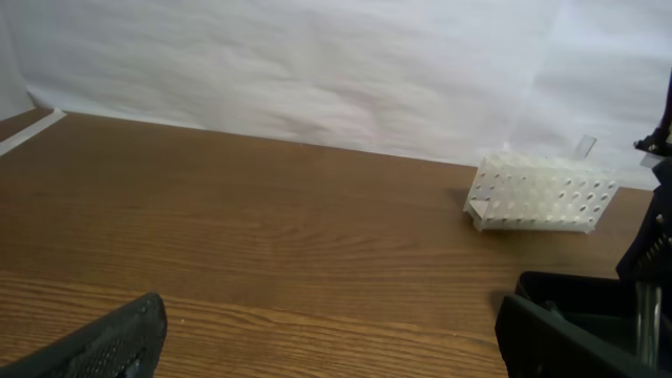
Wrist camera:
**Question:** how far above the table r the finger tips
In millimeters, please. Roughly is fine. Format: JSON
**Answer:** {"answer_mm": 175}

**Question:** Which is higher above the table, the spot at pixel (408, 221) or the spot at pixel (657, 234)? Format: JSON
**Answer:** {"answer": "spot at pixel (657, 234)"}

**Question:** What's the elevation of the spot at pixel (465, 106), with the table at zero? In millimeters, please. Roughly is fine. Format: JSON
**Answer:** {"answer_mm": 110}

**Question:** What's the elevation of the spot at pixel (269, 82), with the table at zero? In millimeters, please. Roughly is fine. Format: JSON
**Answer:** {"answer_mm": 105}

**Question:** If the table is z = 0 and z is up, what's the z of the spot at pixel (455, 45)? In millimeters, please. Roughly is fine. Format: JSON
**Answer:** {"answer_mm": 203}

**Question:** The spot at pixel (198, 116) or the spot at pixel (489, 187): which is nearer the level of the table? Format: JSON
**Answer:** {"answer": "spot at pixel (198, 116)"}

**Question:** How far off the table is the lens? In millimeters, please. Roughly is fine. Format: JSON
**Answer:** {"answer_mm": 255}

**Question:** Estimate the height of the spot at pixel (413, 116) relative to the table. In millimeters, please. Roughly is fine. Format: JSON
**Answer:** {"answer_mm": 79}

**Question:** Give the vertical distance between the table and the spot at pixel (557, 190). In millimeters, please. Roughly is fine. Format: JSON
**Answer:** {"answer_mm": 66}

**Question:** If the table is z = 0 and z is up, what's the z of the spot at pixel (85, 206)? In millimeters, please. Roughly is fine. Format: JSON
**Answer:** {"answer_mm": 0}

